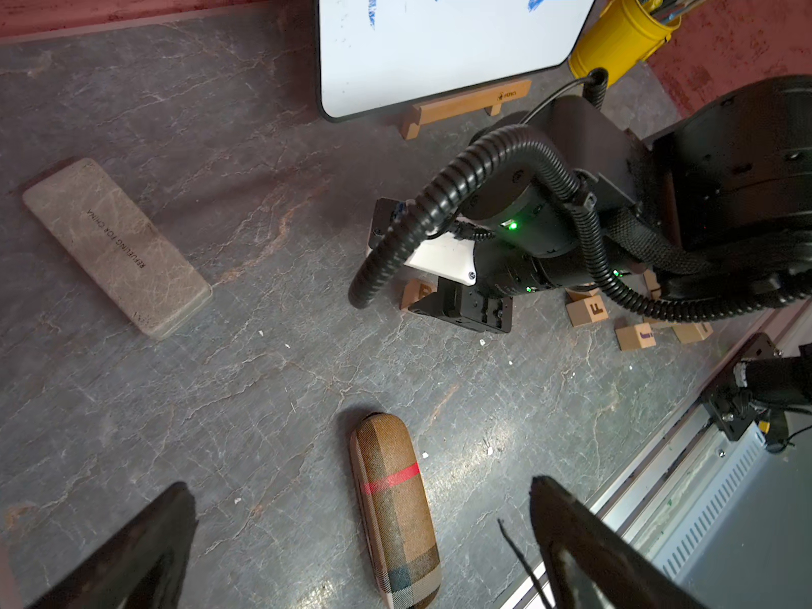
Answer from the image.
The arm's lateral step to align the jaws with the whiteboard at pixel (401, 52) is 4.2 cm right.
Aligning the fingers with the whiteboard at pixel (401, 52), as seen in the wrist camera, takes a vertical move of 14.6 cm up.
The remaining forward travel before the fingers are even with the whiteboard at pixel (401, 52) is 37.2 cm.
